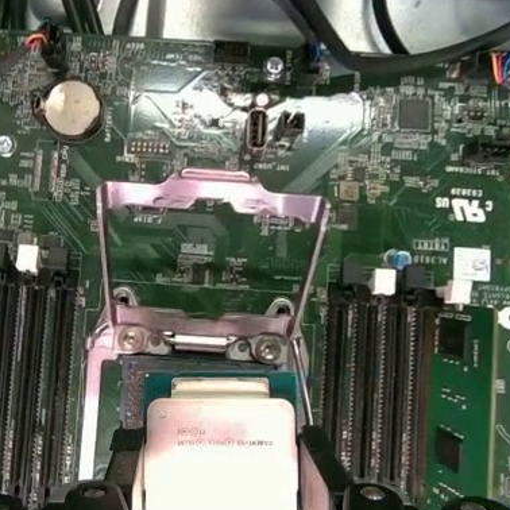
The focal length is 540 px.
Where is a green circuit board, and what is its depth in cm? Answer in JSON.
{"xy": [431, 165], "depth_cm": 19.2}
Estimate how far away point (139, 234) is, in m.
0.190
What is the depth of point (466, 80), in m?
0.195
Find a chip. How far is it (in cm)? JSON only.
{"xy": [449, 444], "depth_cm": 16.4}
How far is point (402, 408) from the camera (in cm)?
18.0
